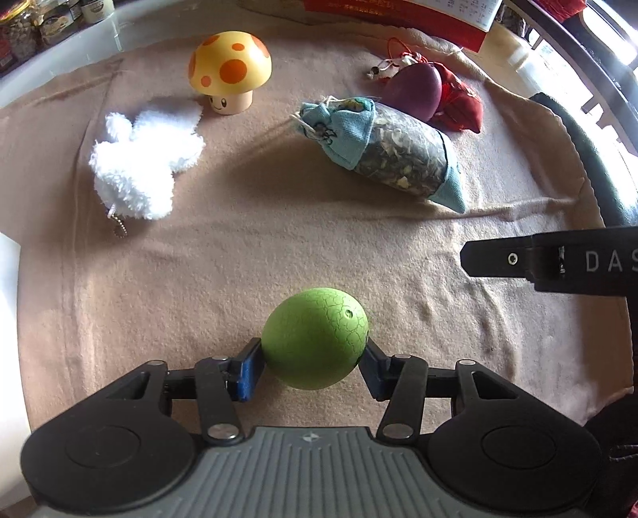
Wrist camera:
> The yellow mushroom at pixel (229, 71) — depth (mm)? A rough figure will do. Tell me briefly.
It's about 168 millimeters away.
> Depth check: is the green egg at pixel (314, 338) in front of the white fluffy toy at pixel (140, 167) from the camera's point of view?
Yes.
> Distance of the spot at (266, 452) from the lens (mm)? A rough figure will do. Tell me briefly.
Estimated at 55 millimeters.
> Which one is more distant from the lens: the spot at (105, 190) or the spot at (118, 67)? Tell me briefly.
I'd go with the spot at (118, 67).
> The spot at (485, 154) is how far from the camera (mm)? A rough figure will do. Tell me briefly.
261 millimeters or so.
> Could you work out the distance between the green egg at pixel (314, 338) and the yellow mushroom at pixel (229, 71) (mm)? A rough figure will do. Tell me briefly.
Just about 187 millimeters.
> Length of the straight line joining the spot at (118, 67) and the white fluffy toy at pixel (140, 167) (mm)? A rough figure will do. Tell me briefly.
Somewhere around 217 millimeters.
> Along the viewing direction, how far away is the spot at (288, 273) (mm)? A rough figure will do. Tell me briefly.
The camera is 193 millimeters from the spot at (288, 273).
